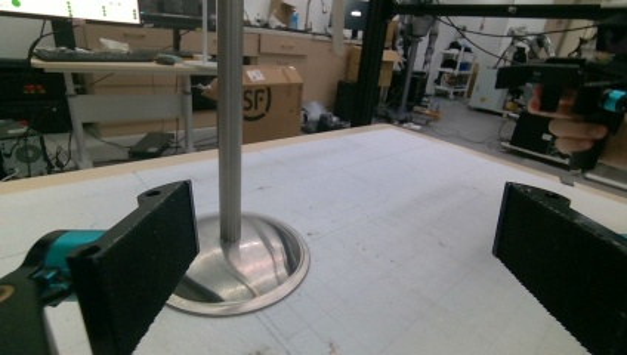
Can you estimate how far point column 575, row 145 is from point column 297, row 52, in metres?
3.136 m

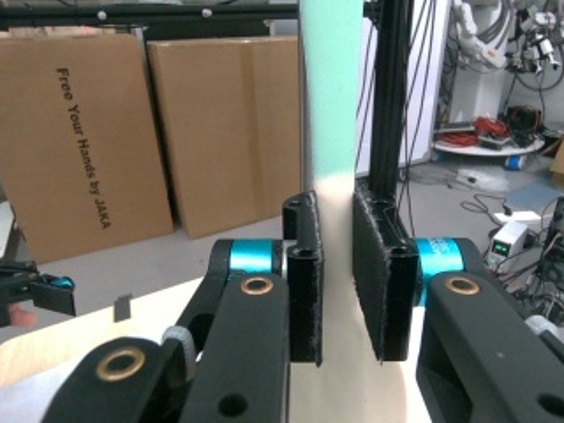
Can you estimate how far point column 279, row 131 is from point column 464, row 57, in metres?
1.560 m

